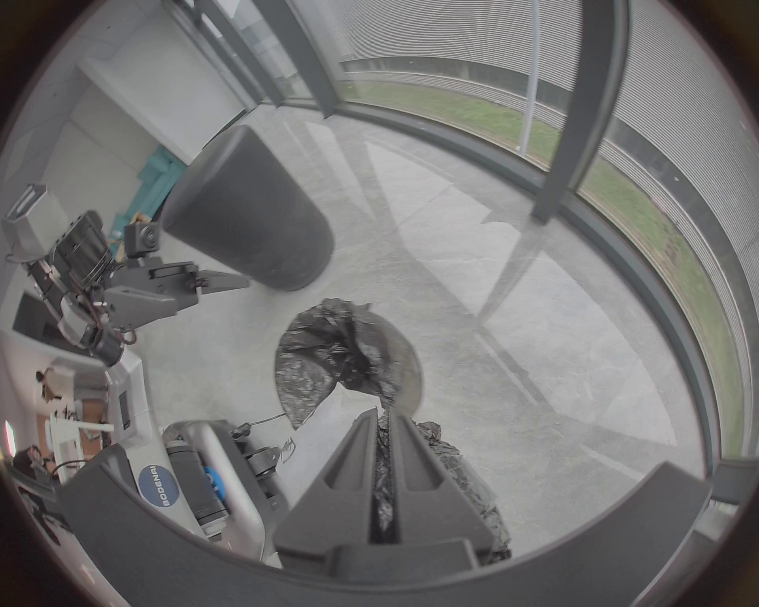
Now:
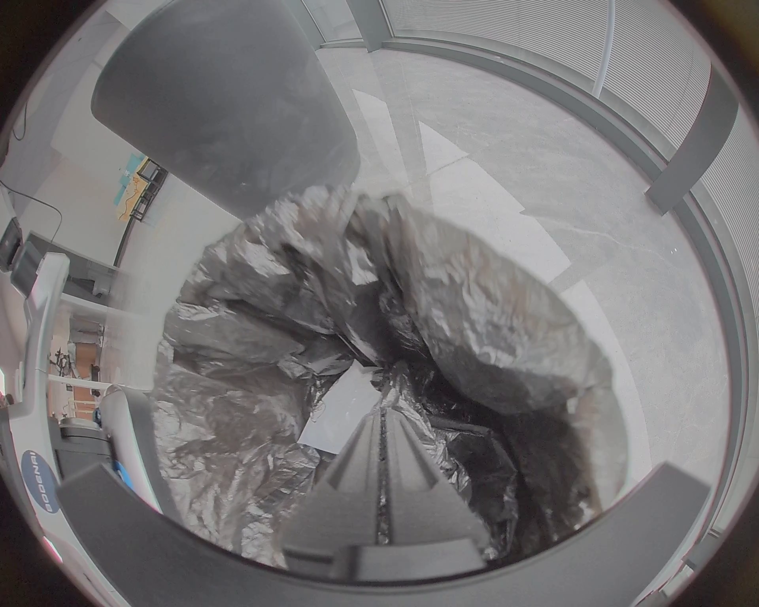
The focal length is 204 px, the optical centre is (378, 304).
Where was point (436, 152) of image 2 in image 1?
[379, 228]
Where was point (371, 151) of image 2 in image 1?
[340, 229]
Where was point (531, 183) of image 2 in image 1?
[435, 240]
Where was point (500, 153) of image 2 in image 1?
[417, 221]
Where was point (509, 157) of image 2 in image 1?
[423, 223]
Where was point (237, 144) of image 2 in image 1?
[271, 252]
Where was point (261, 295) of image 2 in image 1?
[319, 326]
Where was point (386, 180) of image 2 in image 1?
[352, 252]
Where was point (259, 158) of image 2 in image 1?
[282, 257]
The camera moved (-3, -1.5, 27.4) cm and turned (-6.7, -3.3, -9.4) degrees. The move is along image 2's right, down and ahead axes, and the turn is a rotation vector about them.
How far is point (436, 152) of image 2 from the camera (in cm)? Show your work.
Same point in image 1: (379, 228)
Lens distortion: too large to triangulate
Depth ≈ 34.6 cm
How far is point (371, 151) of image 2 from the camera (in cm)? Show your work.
Same point in image 1: (340, 229)
Lens distortion: too large to triangulate
Depth ≈ 40.3 cm
